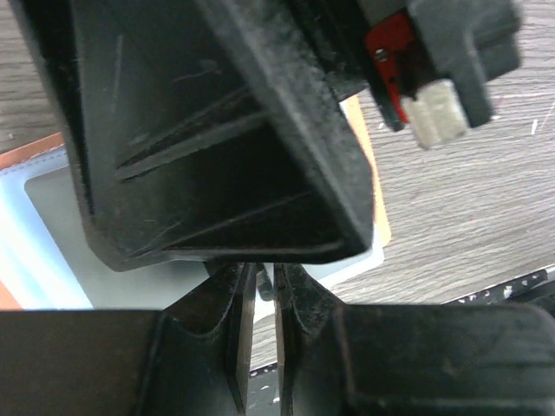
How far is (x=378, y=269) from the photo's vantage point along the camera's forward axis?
19.4 centimetres

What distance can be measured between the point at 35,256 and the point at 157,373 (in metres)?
0.117

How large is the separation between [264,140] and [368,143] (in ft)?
0.394

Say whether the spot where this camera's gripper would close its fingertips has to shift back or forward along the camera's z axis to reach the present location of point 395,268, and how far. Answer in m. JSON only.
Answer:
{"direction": "forward", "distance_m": 0.050}

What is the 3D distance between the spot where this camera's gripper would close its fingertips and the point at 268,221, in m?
0.081

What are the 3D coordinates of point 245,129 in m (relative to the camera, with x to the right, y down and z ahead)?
(-0.005, -0.013, 0.061)

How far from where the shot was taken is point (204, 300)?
0.295ft

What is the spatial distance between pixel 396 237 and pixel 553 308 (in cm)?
14.4

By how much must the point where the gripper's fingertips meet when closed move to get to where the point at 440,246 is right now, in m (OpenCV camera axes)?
(0.097, 0.003, 0.061)

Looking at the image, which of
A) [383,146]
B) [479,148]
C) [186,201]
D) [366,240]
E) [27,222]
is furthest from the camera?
[479,148]

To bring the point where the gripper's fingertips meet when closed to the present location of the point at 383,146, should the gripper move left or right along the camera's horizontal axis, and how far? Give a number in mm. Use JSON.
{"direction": "right", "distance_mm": 57}

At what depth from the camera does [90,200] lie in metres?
0.086

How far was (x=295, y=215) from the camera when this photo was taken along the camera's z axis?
0.212ft

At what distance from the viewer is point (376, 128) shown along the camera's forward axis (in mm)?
177

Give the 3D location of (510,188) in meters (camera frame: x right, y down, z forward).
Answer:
(0.138, -0.012, 0.224)

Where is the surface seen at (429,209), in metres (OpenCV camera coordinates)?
(0.081, 0.001, 0.201)

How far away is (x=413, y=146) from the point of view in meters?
0.188

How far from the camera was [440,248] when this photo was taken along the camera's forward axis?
0.210 metres

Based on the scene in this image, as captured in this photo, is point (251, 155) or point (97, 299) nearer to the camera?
point (251, 155)

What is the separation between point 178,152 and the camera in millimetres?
69

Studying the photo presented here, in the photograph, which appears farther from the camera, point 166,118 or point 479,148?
point 479,148

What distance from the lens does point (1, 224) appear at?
121 millimetres

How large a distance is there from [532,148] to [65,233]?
24.8cm

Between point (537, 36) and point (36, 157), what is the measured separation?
0.250m

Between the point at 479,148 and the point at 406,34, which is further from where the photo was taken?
the point at 479,148

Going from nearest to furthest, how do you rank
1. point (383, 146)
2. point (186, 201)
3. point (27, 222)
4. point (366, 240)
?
point (366, 240)
point (186, 201)
point (27, 222)
point (383, 146)
